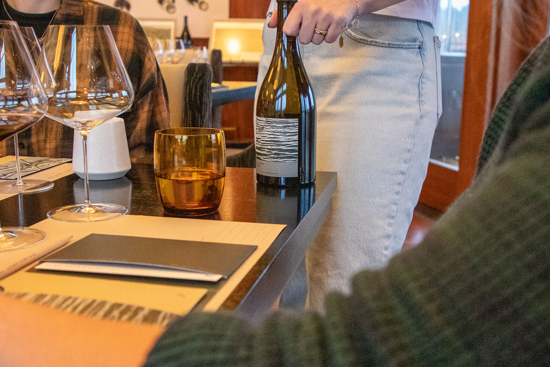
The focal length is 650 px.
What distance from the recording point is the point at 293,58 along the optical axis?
3.86 feet

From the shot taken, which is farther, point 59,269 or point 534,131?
point 59,269

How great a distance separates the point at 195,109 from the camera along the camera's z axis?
2.39m

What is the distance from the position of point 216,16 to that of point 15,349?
5026mm

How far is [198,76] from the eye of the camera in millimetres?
2359

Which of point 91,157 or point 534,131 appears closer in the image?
point 534,131

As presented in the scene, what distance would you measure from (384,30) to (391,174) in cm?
31

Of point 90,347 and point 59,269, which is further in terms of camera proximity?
point 59,269

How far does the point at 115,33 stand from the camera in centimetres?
194

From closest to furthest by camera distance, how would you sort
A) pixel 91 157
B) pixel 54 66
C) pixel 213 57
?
pixel 54 66, pixel 91 157, pixel 213 57

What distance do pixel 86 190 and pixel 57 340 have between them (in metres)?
0.53

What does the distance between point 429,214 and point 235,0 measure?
2486 millimetres

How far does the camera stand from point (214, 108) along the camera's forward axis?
320 centimetres

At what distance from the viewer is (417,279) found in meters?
0.38

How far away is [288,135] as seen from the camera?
3.44ft

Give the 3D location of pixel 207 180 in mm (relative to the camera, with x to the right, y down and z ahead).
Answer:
(-92, -3, 889)

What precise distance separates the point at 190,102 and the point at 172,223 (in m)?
1.59

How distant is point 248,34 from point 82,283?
4619 mm

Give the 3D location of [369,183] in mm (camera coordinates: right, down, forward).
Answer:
(204, 1, 1410)

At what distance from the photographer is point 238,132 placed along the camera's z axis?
17.6ft

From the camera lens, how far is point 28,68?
0.82 m

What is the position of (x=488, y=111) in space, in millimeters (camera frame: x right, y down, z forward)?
(1088, -368, 3327)

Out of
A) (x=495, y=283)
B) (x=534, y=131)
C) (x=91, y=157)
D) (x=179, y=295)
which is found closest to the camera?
(x=495, y=283)
